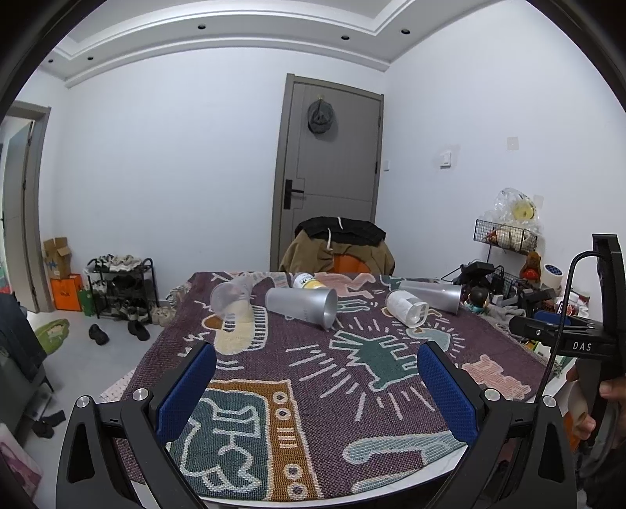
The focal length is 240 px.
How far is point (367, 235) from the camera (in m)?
1.30
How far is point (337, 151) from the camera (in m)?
1.80
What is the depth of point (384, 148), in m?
1.81
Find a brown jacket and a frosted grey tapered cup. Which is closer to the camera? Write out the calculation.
Brown jacket: at (307, 255), depth ≈ 126.9 cm
Frosted grey tapered cup: at (313, 306), depth ≈ 47.7 cm
Depths: 47.7 < 126.9
Closer to the camera: frosted grey tapered cup
